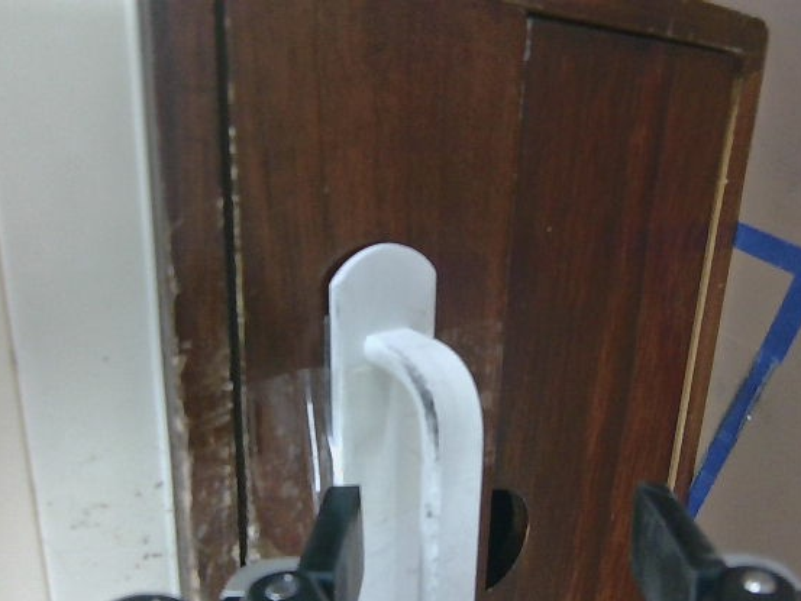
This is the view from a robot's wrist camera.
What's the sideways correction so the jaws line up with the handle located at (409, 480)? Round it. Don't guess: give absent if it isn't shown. left: 2 centimetres
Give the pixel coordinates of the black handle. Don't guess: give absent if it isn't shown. absent
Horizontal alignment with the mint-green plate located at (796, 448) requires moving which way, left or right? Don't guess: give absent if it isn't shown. absent
